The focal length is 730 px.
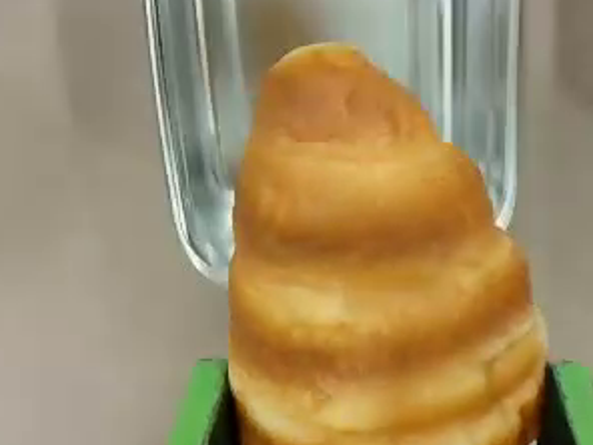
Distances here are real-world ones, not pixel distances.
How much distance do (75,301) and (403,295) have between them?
256mm

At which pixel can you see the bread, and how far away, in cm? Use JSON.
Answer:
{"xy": [379, 275], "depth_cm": 11.2}

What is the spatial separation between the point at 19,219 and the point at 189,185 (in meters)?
0.10

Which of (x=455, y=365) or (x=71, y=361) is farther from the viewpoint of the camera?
(x=71, y=361)

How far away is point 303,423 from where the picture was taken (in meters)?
0.12

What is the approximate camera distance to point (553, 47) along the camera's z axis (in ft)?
0.99

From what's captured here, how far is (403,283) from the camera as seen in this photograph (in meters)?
0.11

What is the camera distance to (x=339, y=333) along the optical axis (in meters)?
0.11

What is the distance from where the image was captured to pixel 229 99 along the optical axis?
29.3 cm

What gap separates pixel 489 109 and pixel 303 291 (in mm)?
179

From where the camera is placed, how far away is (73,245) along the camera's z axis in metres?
0.32

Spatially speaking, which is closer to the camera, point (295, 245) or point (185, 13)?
point (295, 245)

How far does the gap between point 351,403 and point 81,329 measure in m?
0.26

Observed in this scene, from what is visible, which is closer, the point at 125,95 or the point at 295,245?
the point at 295,245

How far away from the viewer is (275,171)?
118mm

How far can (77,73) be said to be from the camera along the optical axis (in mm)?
292

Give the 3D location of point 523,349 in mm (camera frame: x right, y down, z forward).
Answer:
(40, 23, 123)

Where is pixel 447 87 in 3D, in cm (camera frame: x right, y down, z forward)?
(6.4, -5.7, 30.0)
